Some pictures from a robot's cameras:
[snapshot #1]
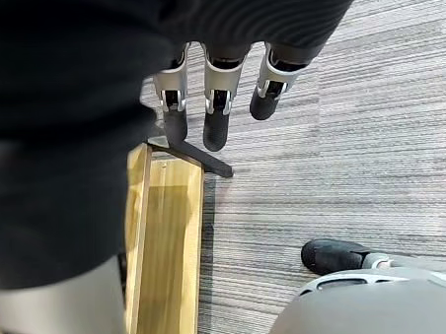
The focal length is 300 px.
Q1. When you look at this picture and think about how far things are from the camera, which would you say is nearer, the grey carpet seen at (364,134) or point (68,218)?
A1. Point (68,218)

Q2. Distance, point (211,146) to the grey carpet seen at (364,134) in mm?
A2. 446 mm

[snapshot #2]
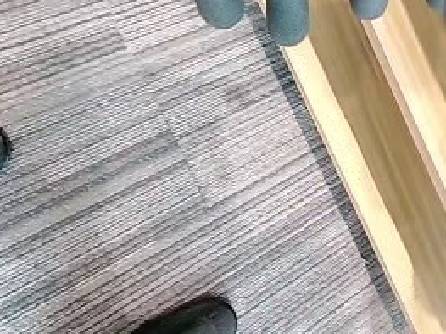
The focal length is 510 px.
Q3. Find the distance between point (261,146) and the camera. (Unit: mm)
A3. 594 mm

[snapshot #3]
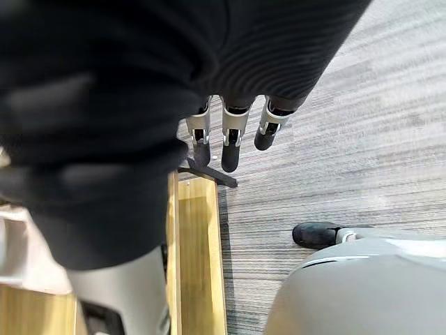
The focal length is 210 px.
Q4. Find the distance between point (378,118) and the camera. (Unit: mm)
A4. 482 mm

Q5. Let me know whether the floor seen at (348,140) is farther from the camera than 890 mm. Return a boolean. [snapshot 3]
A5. False

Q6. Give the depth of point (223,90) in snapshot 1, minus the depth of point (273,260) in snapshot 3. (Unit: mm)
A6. -403 mm

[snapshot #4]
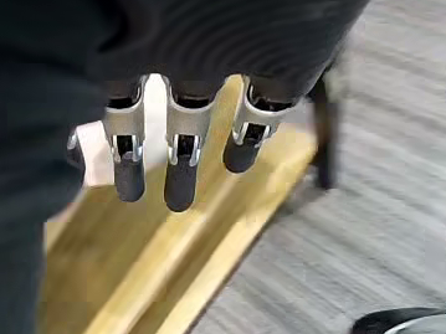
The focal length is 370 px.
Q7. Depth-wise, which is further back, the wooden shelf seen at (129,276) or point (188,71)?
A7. The wooden shelf seen at (129,276)

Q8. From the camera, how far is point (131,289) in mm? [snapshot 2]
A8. 570 mm

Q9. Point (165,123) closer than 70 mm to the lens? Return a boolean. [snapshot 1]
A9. False

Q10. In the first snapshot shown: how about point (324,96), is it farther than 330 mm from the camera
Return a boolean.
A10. True

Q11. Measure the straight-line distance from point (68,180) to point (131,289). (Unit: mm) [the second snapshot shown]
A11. 127 mm

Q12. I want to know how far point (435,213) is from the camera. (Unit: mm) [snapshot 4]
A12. 535 mm

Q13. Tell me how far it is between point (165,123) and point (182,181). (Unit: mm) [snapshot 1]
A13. 417 mm

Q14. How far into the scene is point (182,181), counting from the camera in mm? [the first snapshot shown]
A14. 569 mm

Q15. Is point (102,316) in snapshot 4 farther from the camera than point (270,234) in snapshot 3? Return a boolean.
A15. False

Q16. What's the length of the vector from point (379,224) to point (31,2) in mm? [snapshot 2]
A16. 414 mm

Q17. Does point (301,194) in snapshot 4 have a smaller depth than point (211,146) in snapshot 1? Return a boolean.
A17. False

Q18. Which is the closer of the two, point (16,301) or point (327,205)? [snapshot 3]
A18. Point (16,301)

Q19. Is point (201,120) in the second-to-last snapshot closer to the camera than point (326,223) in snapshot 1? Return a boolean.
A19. True

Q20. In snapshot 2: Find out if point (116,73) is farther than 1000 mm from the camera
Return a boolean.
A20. False

